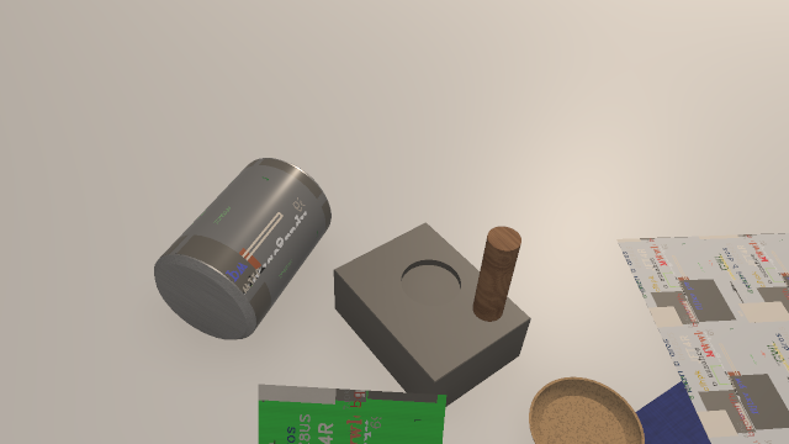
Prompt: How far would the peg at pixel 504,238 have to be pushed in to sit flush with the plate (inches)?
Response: Approximately 2.5 inches

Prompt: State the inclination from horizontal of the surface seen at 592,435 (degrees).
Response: Approximately 0°

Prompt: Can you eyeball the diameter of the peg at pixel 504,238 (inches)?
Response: Approximately 0.8 inches

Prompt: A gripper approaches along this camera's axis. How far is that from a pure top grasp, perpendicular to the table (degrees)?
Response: Approximately 46°

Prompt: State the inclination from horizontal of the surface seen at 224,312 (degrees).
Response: Approximately 90°

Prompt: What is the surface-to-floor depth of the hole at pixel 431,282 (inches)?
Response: Approximately 0.2 inches

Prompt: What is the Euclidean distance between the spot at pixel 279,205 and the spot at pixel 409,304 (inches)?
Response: Approximately 4.2 inches

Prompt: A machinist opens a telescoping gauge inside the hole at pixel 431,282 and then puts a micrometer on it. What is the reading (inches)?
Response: Approximately 1.5 inches

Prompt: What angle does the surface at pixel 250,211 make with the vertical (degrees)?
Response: Approximately 79°

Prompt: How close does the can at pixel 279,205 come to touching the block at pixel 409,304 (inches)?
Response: Approximately 1.0 inches

